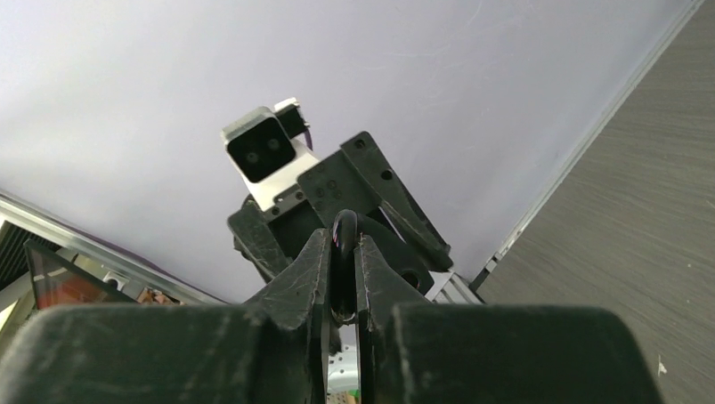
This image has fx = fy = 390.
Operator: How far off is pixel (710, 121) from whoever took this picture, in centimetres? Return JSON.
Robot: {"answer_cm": 53.2}
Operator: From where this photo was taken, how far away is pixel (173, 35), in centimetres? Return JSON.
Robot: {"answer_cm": 59.5}
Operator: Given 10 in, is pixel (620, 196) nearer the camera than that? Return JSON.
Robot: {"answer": false}
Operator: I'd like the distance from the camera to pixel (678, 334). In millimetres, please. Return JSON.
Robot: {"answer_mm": 434}
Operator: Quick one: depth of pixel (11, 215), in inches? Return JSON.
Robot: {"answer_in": 24.4}
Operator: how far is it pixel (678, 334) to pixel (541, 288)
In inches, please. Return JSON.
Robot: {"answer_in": 7.8}
